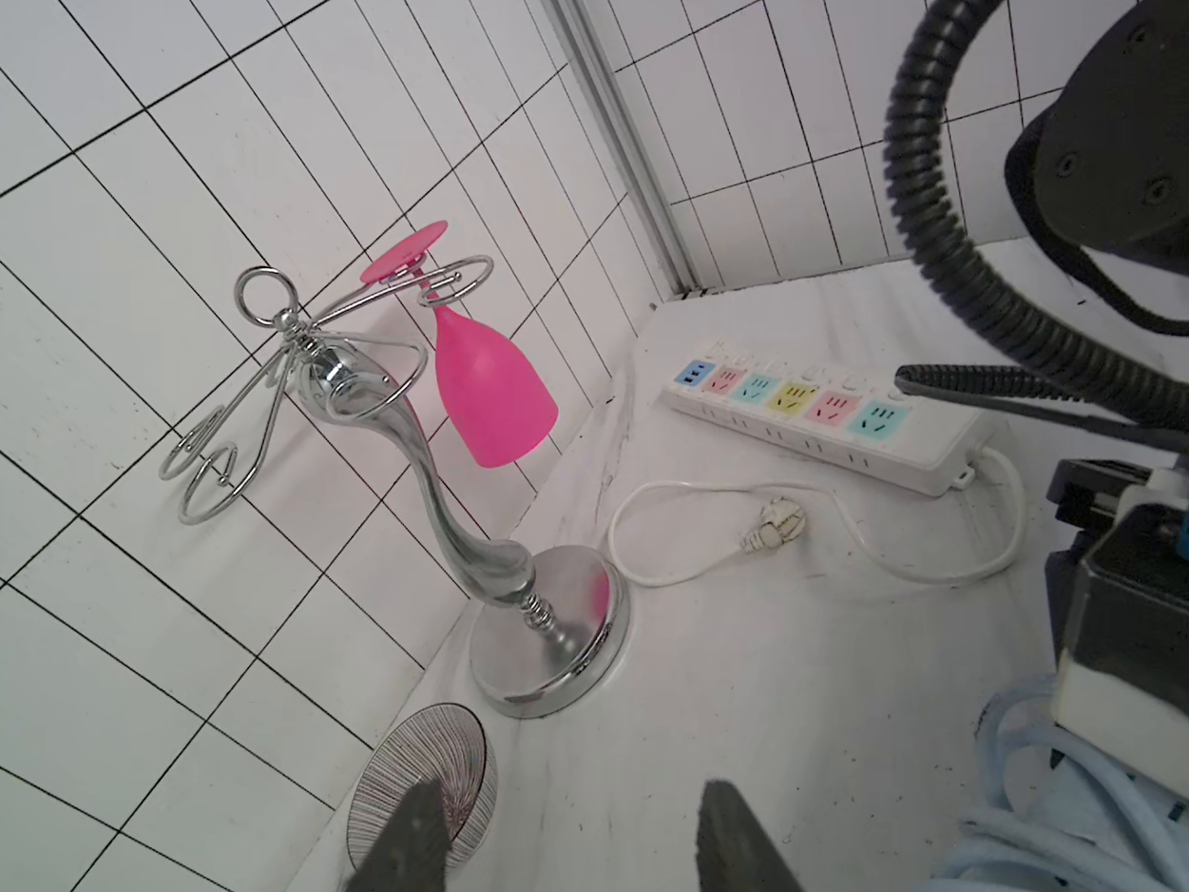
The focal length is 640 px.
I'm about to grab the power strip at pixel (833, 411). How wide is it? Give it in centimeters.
7.9 cm

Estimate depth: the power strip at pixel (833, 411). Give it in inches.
20.0 in

